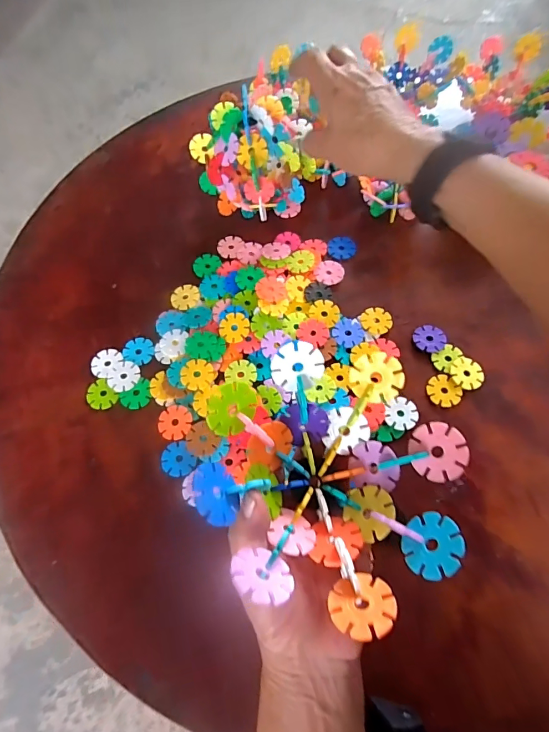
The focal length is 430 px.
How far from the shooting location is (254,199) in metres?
0.455

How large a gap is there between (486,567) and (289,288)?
1.002 feet

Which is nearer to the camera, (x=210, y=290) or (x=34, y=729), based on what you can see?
(x=210, y=290)

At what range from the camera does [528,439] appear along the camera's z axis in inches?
15.25

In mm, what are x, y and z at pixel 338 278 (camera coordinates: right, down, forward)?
(70, -96, 469)

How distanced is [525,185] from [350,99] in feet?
0.447

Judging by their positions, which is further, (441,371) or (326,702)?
(441,371)

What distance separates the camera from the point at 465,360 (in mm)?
416

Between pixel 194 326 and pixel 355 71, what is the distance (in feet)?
0.845

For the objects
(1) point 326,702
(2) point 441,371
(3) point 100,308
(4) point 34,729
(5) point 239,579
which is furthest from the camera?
(4) point 34,729

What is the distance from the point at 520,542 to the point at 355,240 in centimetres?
33.9

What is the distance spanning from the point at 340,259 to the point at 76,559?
1.267 feet

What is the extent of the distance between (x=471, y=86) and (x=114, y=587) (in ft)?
2.218

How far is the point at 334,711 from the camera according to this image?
0.225 metres

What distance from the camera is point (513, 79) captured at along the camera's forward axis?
0.550 meters

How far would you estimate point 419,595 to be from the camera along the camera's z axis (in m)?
0.332

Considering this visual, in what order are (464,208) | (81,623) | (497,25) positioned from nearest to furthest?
(464,208) → (81,623) → (497,25)

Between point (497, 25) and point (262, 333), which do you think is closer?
point (262, 333)

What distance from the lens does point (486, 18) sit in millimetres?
1429

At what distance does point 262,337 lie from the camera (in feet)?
1.416

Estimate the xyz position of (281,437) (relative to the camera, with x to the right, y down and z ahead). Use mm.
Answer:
(5, 45, 267)

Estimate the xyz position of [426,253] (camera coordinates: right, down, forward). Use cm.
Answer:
(17.2, -12.7, 48.5)

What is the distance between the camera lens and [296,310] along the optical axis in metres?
0.448
